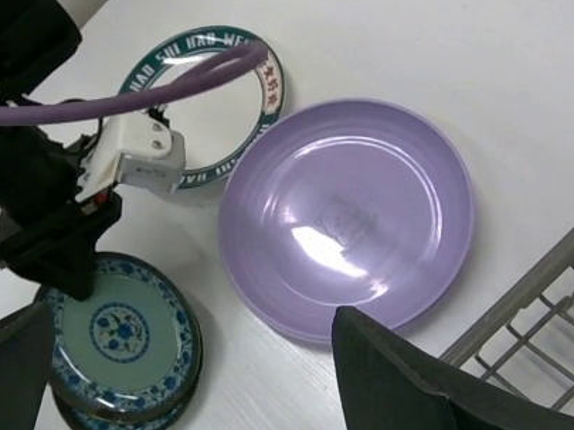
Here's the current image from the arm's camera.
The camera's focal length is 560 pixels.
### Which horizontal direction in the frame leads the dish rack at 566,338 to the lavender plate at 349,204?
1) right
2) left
2)

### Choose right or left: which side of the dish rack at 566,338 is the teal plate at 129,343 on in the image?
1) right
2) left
2)

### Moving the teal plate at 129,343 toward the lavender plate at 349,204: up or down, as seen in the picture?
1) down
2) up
2)

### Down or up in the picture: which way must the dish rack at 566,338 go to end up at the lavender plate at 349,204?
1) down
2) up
2)

